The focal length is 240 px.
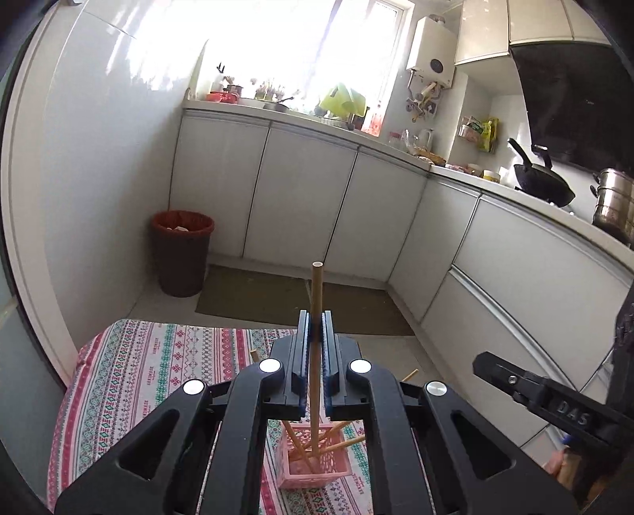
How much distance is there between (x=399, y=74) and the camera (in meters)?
1.30

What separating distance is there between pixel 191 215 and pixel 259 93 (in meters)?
0.96

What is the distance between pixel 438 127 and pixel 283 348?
6.155 feet

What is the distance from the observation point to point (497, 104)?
1.10 m

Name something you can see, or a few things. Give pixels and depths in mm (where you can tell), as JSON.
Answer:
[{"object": "red-lined bin", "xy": [182, 253], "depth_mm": 815}, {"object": "patterned tablecloth", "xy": [130, 380], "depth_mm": 290}, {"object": "pink lattice basket", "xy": [317, 467]}]

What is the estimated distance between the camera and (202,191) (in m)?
0.99

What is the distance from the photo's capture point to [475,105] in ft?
3.83

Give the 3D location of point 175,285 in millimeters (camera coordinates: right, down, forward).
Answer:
(-573, 106, 873)

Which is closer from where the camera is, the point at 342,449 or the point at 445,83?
the point at 342,449

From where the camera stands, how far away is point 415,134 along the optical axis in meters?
1.50

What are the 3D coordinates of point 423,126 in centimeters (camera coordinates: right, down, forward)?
(78.9, -97.8, 148.5)

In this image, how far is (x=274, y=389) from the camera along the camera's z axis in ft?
0.23

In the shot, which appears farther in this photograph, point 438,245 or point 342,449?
point 438,245

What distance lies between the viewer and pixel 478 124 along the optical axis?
3.723 feet

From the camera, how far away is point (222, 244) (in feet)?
3.69

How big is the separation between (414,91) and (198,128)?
1449 mm

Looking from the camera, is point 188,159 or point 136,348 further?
point 188,159

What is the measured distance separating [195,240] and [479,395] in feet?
3.84
